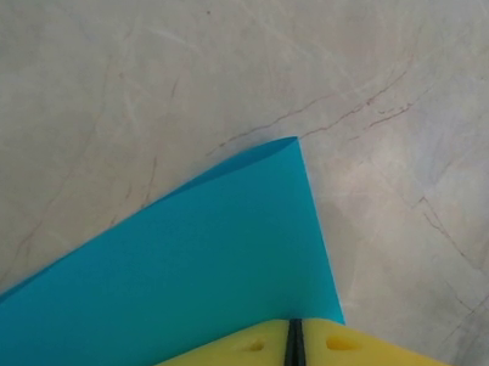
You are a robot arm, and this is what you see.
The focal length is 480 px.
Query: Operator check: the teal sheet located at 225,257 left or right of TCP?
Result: left
